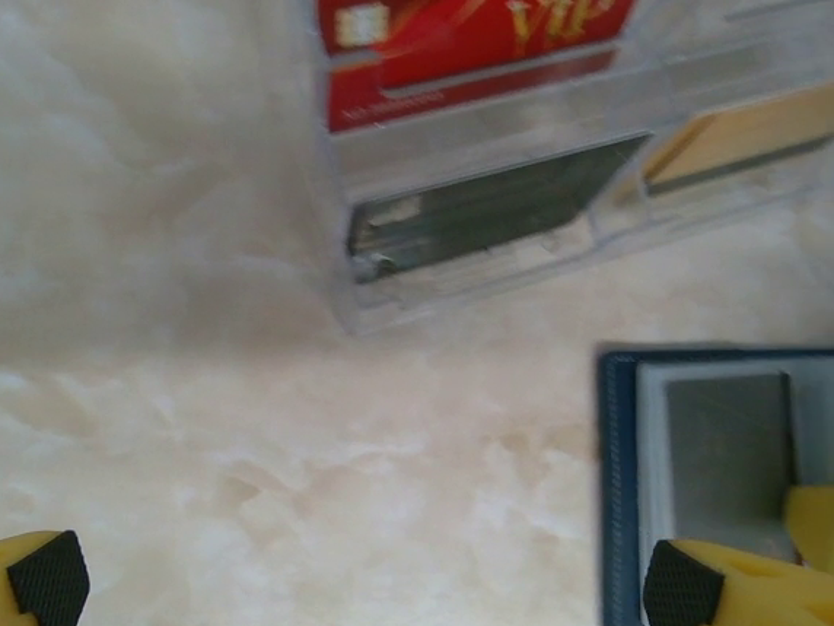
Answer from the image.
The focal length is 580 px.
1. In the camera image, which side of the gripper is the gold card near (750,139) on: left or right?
right
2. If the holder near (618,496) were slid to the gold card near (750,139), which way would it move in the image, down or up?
up
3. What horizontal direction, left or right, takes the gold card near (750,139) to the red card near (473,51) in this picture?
left
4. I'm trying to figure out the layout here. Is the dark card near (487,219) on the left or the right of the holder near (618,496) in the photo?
left
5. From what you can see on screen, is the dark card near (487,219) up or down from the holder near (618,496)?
up
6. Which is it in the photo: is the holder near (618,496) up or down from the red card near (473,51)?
down
